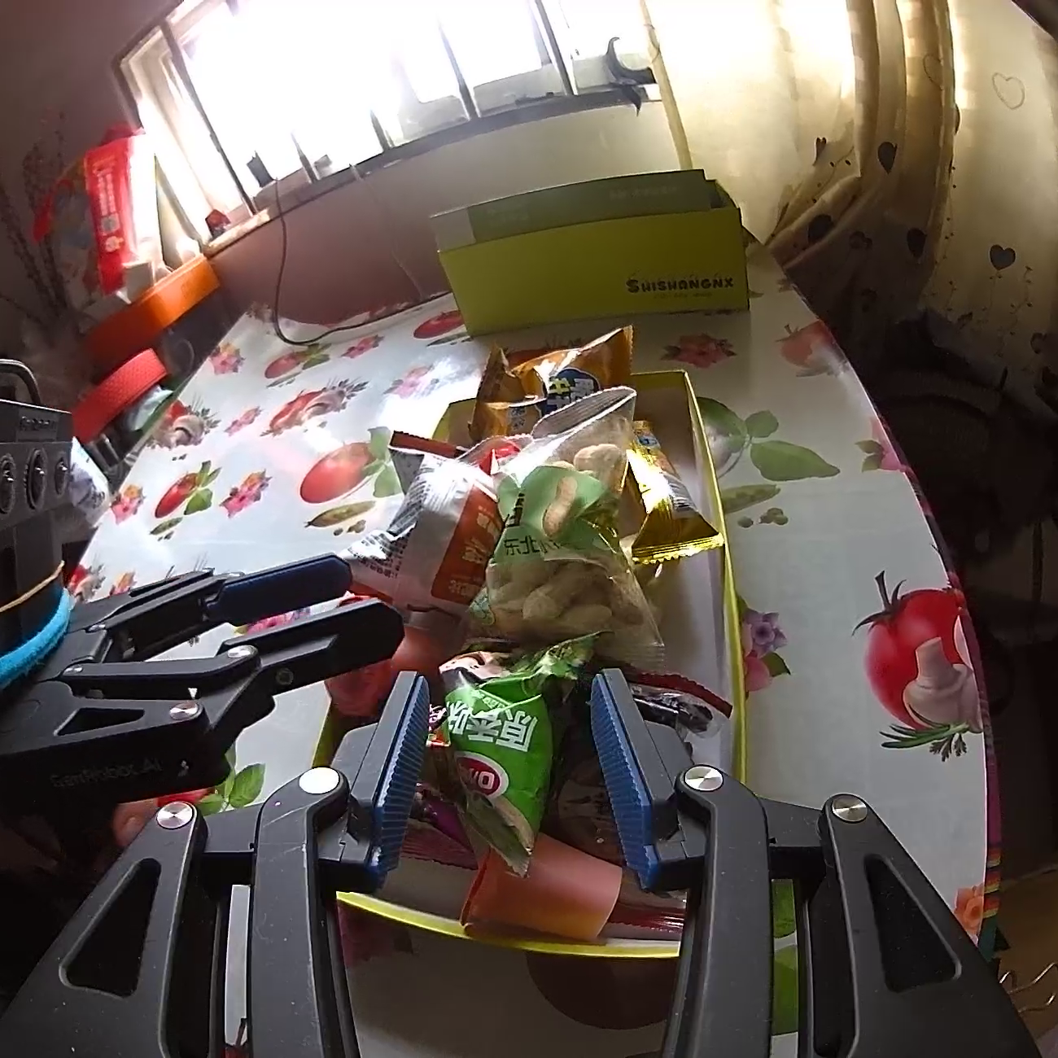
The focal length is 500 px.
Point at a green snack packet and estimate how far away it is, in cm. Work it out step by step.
Pixel: (500, 699)
Edges: (442, 720), (553, 754)
Size in the image = √((553 - 442)² + (754 - 720)²) = 116 px
Actual size ≈ 3.2 cm
Distance from the camera = focal length · actual size / size in the image = 500 · 3.2 / 116 = 13.8 cm
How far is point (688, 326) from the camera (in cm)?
37.1
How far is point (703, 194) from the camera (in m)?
0.299
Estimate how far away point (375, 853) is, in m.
0.067
